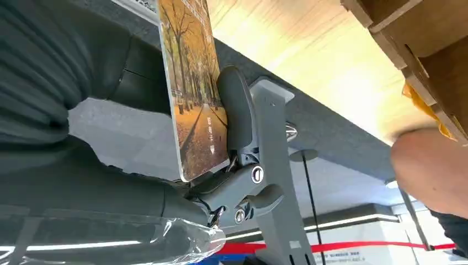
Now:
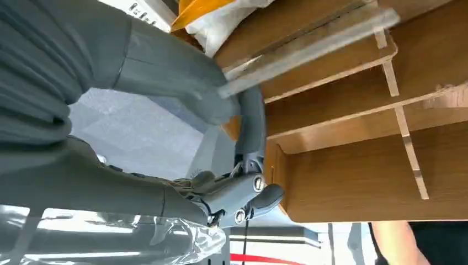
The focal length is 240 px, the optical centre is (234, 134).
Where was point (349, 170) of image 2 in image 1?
out of view
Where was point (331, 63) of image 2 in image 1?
out of view
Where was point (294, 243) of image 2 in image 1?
[368, 222]
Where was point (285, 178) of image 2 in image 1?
[436, 90]
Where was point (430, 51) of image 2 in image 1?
out of view
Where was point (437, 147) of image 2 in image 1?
out of view
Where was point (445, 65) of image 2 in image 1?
out of view
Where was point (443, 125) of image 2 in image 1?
out of view
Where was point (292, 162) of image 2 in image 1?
[437, 64]
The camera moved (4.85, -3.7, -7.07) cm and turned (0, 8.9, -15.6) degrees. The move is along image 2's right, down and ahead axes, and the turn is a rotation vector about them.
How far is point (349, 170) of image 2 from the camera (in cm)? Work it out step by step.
Match in image 1: out of view, so can't triangulate
Estimated depth ~ 19.3 cm
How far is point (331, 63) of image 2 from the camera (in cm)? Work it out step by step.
Match in image 1: out of view, so can't triangulate
Estimated depth ~ 13.1 cm
